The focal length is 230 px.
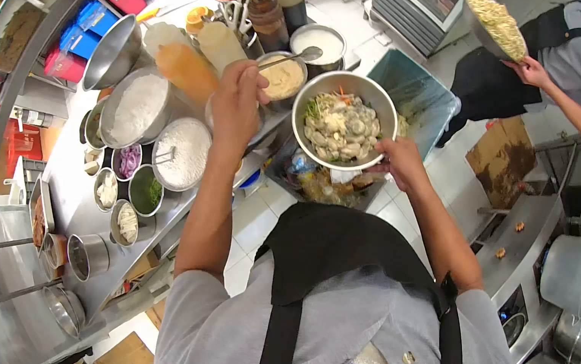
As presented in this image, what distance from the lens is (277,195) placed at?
1.361 metres

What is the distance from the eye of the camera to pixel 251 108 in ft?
0.947

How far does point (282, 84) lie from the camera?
472mm

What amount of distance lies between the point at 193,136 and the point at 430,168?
4.241 feet

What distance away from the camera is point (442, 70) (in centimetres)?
129.0

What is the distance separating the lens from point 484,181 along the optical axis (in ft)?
3.867

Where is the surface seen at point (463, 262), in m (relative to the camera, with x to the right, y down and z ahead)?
(0.273, 0.122, 0.276)

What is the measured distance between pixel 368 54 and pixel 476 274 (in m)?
1.475

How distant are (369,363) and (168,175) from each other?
47.9cm

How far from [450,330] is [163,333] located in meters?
0.314

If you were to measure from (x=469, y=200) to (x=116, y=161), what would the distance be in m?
1.758

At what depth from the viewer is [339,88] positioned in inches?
17.82

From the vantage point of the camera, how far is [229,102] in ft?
0.907

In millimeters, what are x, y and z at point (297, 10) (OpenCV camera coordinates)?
(14, -376, 410)

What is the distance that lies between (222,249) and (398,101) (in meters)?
1.036

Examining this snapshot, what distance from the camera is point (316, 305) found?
19.4 cm

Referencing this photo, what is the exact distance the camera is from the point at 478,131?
1.218 meters

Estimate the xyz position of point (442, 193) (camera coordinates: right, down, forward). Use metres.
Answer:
(0.926, 0.057, 1.206)
